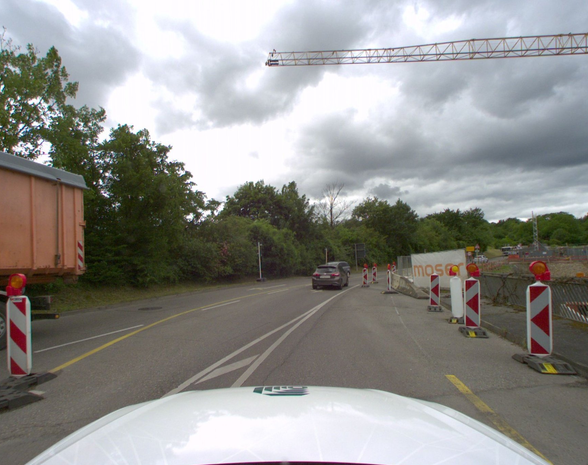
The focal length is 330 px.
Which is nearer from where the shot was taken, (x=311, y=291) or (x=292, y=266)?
(x=311, y=291)

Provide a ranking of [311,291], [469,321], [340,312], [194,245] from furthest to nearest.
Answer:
[194,245] > [311,291] > [340,312] > [469,321]

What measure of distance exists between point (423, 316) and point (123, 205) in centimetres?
1350

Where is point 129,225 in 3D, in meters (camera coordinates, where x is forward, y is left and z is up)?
(15.45, 7.85, 0.31)

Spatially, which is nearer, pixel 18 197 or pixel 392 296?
pixel 18 197

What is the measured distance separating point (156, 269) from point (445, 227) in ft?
247

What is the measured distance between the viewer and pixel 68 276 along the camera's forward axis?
26.7 ft

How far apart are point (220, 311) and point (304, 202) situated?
27.0 meters

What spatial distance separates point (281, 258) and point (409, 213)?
33.2 m

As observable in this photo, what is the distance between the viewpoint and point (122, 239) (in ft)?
51.9

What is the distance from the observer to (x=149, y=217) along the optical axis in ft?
57.3

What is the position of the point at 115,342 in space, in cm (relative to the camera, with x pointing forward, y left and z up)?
(637, 363, -219)

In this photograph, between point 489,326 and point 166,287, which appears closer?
point 489,326

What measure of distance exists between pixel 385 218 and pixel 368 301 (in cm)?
4433

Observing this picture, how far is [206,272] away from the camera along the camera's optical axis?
829 inches

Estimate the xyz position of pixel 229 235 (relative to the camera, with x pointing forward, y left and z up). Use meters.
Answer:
(24.65, 4.85, -0.21)

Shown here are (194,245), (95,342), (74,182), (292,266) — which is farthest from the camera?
(292,266)

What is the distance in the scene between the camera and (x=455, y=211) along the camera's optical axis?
8296 cm

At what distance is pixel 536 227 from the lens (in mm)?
62135

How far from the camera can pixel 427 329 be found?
25.0 ft

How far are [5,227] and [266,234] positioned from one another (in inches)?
841

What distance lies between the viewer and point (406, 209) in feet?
181

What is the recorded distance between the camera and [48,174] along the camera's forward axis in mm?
7155
